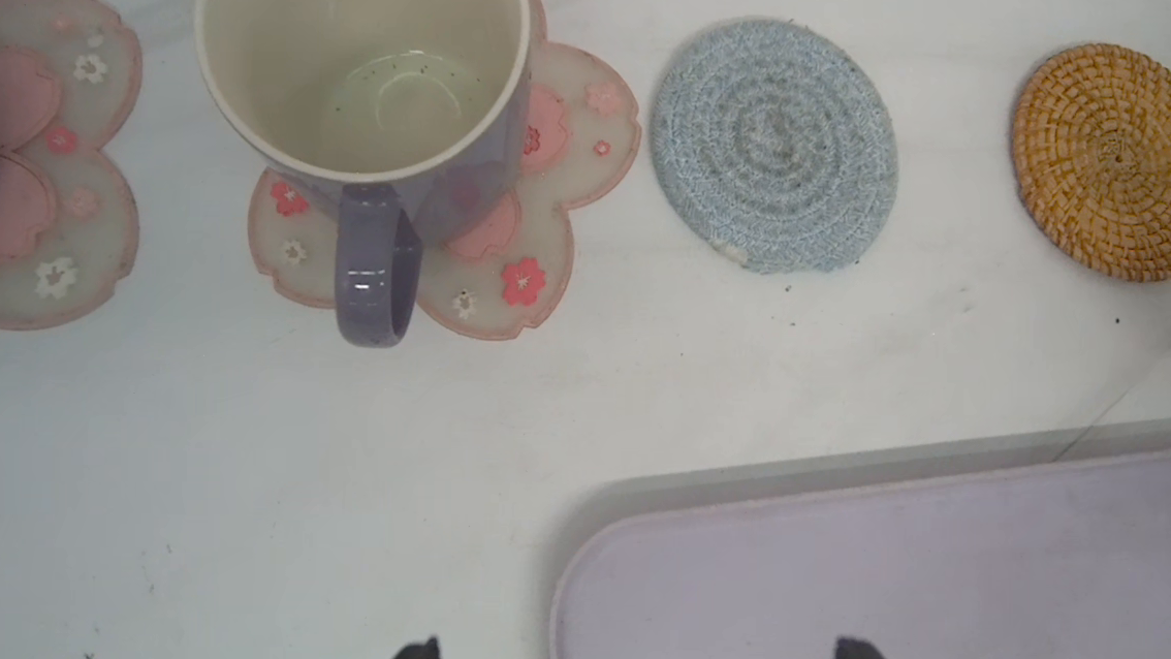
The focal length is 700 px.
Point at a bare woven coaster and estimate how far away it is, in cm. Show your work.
Location: (1119, 161)
Opposite edges: (1119, 45), (1119, 279)
Apparent size = 279 - 45 = 234 px
Physical size ~ 10.8 cm
Distance from the camera = focal length * physical size / apparent size = 700 * 10.8 / 234 = 32.3 cm
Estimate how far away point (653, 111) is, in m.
0.291
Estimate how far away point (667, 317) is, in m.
0.276
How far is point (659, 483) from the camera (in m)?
0.262
